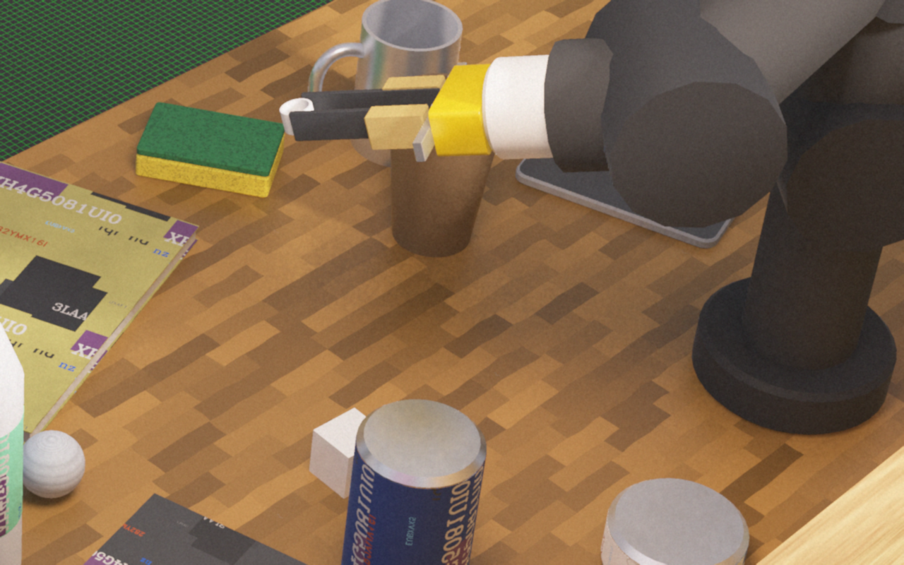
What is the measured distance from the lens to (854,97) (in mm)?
1557

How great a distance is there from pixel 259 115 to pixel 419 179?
7.97 inches

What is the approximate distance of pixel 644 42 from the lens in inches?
57.26

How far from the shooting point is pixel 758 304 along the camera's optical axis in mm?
1679

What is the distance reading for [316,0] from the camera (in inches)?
140.88

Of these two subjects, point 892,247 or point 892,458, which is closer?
point 892,458

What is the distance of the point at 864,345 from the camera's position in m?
1.710

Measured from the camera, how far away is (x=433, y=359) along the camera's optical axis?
170.5 centimetres

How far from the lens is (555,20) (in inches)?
80.68

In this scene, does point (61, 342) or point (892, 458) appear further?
point (61, 342)

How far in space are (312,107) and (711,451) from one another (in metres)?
0.341

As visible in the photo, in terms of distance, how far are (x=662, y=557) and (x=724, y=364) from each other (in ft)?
0.636

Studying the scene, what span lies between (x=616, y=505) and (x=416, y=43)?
460 millimetres

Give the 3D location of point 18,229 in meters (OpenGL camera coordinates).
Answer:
(-0.288, 0.035, -1.746)

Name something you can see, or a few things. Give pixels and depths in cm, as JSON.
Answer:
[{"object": "ball", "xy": [52, 464], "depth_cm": 153.8}]

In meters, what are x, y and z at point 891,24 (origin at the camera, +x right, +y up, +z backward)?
(0.255, 0.150, -1.523)

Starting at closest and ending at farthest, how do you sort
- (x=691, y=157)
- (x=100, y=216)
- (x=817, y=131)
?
(x=691, y=157) < (x=817, y=131) < (x=100, y=216)

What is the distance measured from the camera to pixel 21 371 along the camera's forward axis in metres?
1.434
